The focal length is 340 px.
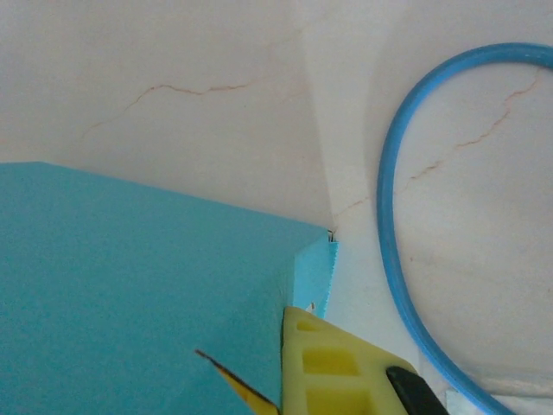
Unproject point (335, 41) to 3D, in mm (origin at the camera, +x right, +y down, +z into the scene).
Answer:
(37, -101, 205)

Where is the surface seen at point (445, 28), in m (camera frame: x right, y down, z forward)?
(0.096, -0.101, 0.190)

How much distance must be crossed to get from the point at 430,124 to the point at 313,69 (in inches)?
2.99

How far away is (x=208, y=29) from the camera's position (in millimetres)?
229

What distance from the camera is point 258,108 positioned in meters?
0.21

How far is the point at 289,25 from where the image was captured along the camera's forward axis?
214mm

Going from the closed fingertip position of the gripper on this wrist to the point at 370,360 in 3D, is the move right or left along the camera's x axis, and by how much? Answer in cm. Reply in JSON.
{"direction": "right", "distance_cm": 1.7}

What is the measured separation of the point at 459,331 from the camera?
17.1 cm

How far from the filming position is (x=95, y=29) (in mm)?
253

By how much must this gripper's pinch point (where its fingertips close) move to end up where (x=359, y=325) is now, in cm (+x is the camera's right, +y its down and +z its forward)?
(4.4, 3.0, 8.9)

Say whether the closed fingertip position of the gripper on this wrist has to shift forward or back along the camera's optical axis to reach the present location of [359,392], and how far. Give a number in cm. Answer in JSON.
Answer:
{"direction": "back", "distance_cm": 3.5}

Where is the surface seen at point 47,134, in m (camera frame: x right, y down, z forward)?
(-0.171, -0.055, 0.253)

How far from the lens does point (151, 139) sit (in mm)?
229

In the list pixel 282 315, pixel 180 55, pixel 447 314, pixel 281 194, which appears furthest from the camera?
pixel 180 55

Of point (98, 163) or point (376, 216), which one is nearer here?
point (376, 216)

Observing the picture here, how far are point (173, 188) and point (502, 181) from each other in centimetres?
19.0

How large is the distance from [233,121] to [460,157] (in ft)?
0.44

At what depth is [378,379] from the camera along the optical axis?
0.06 meters

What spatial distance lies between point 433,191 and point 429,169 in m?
0.01

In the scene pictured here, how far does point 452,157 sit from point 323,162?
0.07 m

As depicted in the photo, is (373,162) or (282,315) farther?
(373,162)

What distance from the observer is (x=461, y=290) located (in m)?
0.17

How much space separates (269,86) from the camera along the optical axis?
21.3cm

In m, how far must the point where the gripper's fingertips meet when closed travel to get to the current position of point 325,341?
0.02

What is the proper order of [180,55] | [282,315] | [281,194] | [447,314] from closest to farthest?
[282,315] → [447,314] → [281,194] → [180,55]

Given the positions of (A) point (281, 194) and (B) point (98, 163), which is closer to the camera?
(A) point (281, 194)

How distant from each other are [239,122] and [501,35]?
6.06 inches
